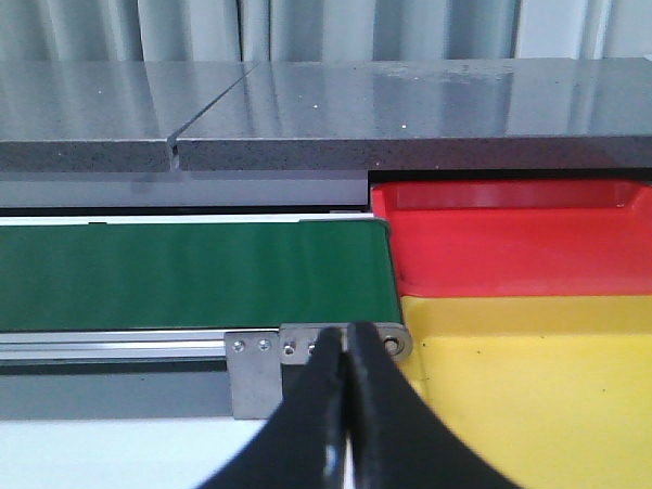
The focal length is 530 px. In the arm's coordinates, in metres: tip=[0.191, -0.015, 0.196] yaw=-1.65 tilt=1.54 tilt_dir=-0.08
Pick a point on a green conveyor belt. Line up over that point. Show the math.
Green conveyor belt: at (114, 277)
Where the gripper would land: below the image
Offset right in the image ~ -0.176 m
Offset up in the image ~ 0.242 m
Image right, in the arm's axes = (cos(yaw), sin(yaw)) = (cos(-1.65), sin(-1.65)) = (-0.079, -0.997)
Image up, in the arm's axes = (-sin(yaw), cos(yaw)) = (0.997, -0.079)
Move = offset right * image right + offset up * image up = -0.176 * (-0.079, -0.997) + 0.242 * (0.997, -0.079) = (0.255, 0.156) m
Target = tip + move = (0.191, -0.015) + (0.255, 0.156) = (0.446, 0.141) m
Length of the move = sqrt(0.255**2 + 0.156**2) = 0.299 m
Lined up to begin with (within 0.02 m)? 0.299 >= 0.02, so no
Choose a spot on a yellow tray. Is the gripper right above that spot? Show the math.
Yellow tray: at (567, 389)
Where the gripper would land: below the image
Offset right in the image ~ 0.135 m
Offset up in the image ~ 0.201 m
Image right, in the arm's axes = (cos(yaw), sin(yaw)) = (cos(-1.65), sin(-1.65)) = (-0.079, -0.997)
Image up, in the arm's axes = (-sin(yaw), cos(yaw)) = (0.997, -0.079)
Move = offset right * image right + offset up * image up = 0.135 * (-0.079, -0.997) + 0.201 * (0.997, -0.079) = (0.190, -0.150) m
Target = tip + move = (0.191, -0.015) + (0.190, -0.150) = (0.381, -0.165) m
Length of the move = sqrt(0.190**2 + (-0.150)**2) = 0.242 m
Lined up (within 0.02 m)? 0.242 >= 0.02, so no
